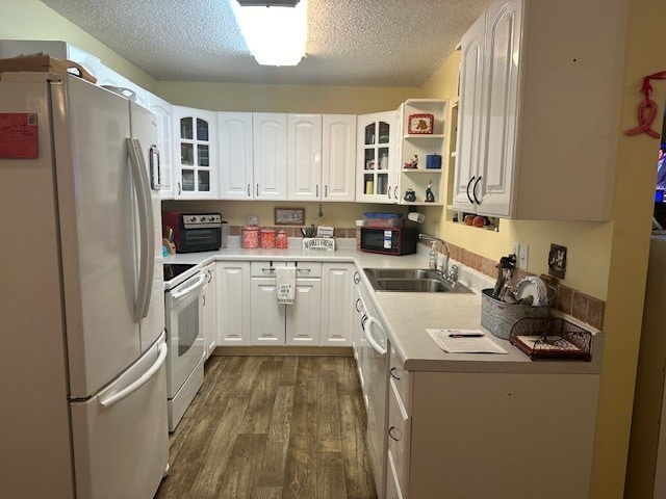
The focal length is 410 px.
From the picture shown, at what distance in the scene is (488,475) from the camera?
4.46 ft

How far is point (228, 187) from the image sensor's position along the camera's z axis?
3.73 meters

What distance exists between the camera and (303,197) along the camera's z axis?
3.77m

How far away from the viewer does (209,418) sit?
8.69 ft

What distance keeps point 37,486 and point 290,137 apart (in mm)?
3017

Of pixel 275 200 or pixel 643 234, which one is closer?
pixel 643 234

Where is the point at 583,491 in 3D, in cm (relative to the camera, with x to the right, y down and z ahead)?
(85, 82, 138)

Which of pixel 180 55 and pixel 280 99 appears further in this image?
pixel 280 99

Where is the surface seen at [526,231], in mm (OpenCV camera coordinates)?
(864, -81, 1826)

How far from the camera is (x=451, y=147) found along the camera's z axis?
3.00 m

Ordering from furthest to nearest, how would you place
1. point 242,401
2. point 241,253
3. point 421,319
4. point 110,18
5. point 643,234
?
point 241,253 > point 242,401 > point 110,18 > point 421,319 > point 643,234

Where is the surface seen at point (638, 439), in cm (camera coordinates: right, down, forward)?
(107, 67, 143)

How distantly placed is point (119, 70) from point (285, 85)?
4.69ft

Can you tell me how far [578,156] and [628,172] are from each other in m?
0.16

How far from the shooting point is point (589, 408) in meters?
1.36

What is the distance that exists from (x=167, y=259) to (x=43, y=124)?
211cm

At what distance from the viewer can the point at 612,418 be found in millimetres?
1386

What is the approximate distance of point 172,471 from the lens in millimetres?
2150

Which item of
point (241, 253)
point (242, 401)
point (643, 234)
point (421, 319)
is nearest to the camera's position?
point (643, 234)

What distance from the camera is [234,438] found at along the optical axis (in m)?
2.44

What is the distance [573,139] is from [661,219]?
81 centimetres

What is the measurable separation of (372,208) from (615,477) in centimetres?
304

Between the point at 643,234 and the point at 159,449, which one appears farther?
the point at 159,449
